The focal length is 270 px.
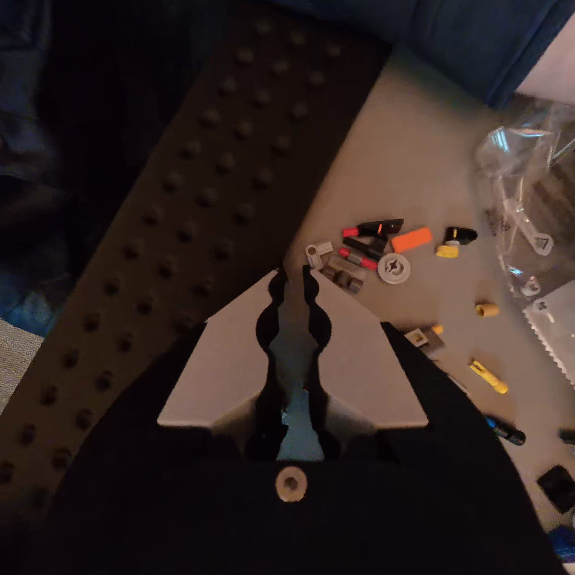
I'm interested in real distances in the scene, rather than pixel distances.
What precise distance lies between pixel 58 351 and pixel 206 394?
12.8 centimetres

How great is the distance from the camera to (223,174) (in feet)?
0.51

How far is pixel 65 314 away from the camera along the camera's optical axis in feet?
0.50

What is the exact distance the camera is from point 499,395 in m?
0.14

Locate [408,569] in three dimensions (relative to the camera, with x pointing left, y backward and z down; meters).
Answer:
(-0.018, -0.038, 0.042)

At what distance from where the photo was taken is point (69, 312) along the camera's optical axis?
151mm

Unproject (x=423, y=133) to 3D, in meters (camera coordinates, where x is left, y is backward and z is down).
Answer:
(-0.087, -0.173, -0.098)

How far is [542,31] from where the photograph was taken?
106 millimetres

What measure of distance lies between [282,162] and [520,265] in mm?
146

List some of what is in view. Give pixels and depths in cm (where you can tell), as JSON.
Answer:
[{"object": "dark studded strip", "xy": [216, 190], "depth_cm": 15.3}, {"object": "clear bag", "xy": [548, 197]}, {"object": "grey disc", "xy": [394, 269], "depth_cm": 15.5}]

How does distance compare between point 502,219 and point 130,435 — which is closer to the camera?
point 130,435

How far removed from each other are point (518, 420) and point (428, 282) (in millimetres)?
88

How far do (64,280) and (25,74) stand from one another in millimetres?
168

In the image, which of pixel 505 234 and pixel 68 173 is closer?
pixel 505 234

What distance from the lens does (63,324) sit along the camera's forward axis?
5.90 inches

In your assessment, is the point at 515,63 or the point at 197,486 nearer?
the point at 197,486

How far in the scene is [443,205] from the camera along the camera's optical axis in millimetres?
165

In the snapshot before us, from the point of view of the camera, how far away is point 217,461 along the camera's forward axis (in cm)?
5.4
